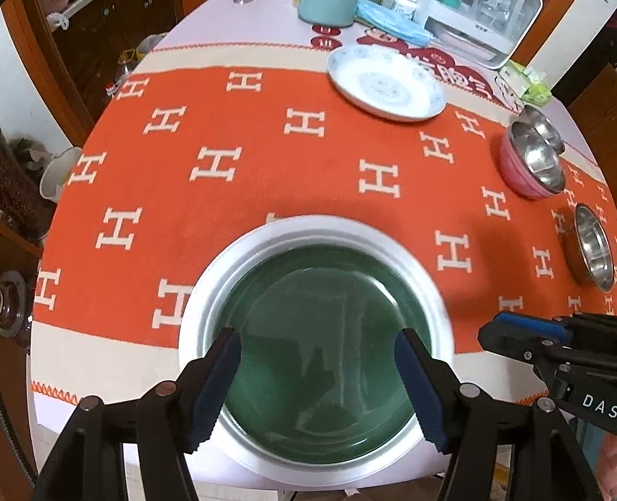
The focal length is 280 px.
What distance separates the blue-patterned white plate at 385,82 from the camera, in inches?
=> Looks like 14.1 inches.
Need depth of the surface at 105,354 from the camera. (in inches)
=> Roughly 7.5 inches from the viewpoint.
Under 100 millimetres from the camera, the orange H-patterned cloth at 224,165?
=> no
